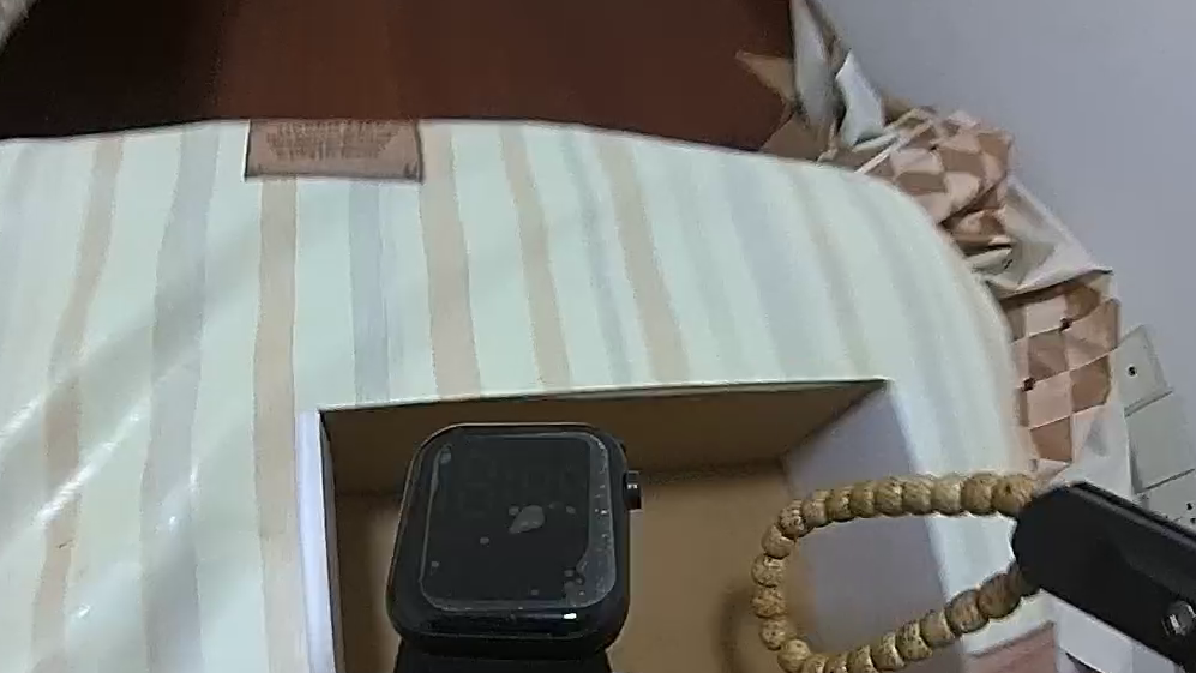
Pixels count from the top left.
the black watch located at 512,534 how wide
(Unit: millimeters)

33 millimeters

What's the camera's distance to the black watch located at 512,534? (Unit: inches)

4.0 inches

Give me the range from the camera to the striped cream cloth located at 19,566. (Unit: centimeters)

20.8 centimeters

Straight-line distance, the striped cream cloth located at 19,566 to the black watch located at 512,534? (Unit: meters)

0.198 meters

